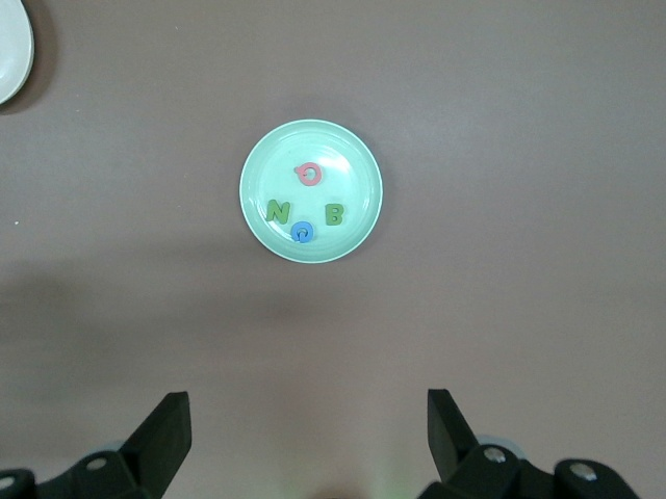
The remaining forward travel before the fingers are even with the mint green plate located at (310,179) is 428 millimetres.
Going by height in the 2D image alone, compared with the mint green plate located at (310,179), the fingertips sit lower.
